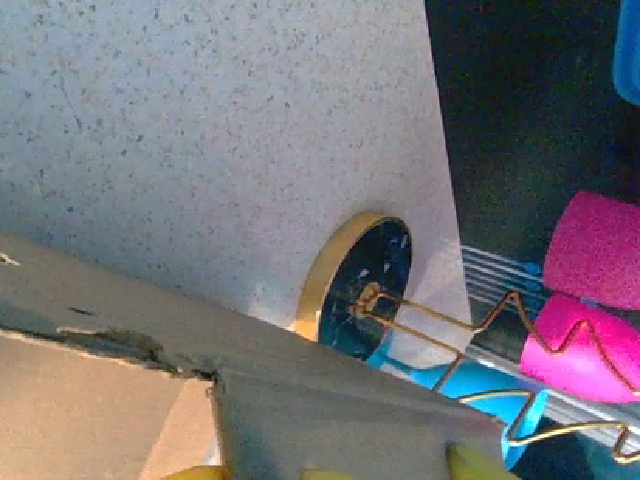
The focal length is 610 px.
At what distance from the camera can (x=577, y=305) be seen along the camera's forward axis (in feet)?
1.800

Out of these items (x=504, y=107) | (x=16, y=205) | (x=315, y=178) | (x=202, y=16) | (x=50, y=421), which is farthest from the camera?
(x=504, y=107)

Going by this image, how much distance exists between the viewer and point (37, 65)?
10.01 inches

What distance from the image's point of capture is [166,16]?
302mm

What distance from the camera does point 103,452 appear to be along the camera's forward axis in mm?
332

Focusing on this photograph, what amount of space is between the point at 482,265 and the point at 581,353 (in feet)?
0.852

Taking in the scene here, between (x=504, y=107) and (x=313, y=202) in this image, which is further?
(x=504, y=107)

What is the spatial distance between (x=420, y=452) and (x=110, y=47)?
226 millimetres

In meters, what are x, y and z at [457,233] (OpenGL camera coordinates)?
(0.158, 0.007, -0.725)

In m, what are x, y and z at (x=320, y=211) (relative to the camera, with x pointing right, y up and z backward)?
(-0.001, 0.022, -0.473)

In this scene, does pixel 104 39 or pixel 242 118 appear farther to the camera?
pixel 242 118

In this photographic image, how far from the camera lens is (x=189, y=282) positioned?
378 mm

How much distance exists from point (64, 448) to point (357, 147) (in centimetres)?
30.7

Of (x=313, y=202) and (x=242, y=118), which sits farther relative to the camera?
(x=313, y=202)

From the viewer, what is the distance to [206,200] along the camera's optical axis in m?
0.367

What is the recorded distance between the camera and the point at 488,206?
664 millimetres

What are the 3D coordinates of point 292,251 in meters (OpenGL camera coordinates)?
(-0.022, -0.009, -0.461)

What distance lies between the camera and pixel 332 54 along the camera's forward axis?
42.3cm

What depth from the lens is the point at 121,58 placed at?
288 mm

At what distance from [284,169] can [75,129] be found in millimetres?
168

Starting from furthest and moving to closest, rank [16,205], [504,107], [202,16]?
[504,107]
[202,16]
[16,205]

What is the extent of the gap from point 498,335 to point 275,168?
1.900 ft

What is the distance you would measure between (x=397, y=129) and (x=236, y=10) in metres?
0.225
